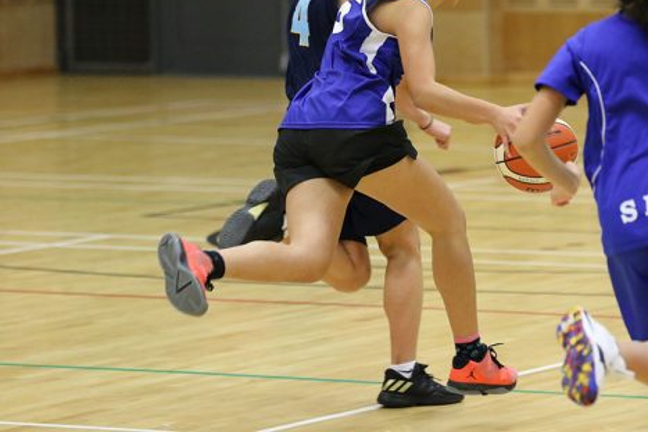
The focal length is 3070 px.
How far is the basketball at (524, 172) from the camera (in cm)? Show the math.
Edges: (493, 155), (577, 155)
True span ≈ 25.8 cm
Span in pixels = 577 - 493 = 84 px
Depth = focal length · true span / span in pixels = 3070 · 25.8 / 84 = 942.9 cm
